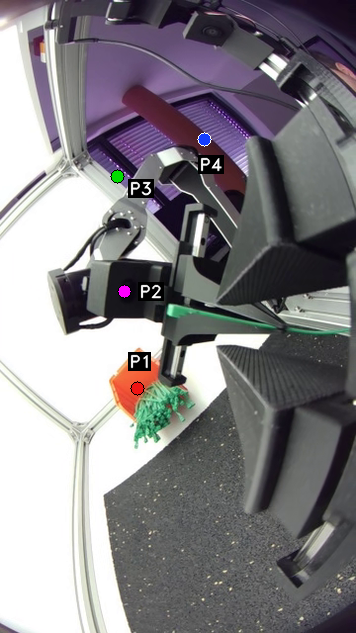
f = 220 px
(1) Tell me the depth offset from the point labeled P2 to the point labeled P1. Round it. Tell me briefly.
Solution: Just about 20 inches.
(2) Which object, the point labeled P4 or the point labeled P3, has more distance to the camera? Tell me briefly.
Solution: Probably the point labeled P3.
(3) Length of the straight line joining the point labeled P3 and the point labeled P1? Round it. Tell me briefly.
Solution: Best guess: 102 inches.
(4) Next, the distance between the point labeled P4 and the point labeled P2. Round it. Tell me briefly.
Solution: That's roughly 98 inches.
